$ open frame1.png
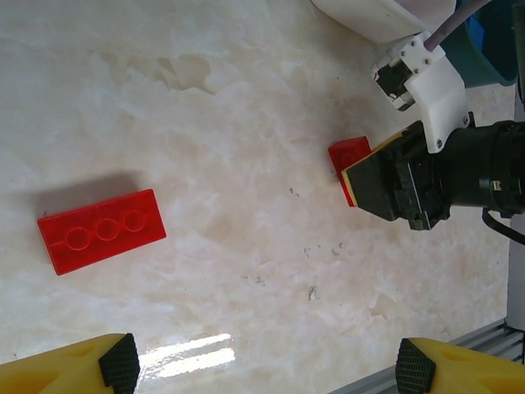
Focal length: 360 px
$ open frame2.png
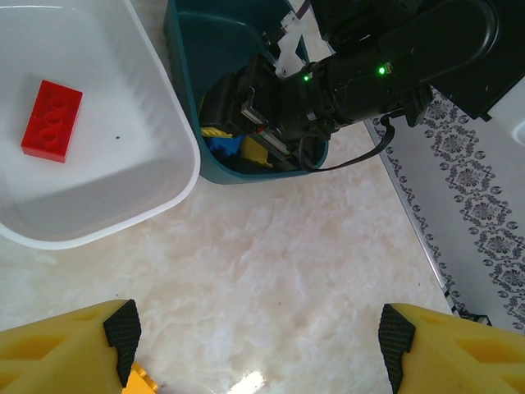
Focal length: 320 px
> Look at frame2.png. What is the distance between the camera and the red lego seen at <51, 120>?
27.2 centimetres
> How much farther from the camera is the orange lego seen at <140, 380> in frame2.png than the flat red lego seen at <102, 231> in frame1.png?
5.3 centimetres
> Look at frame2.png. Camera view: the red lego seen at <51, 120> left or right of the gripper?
left
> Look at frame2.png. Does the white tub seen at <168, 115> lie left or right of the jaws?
left
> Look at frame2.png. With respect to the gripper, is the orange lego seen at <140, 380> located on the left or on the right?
left
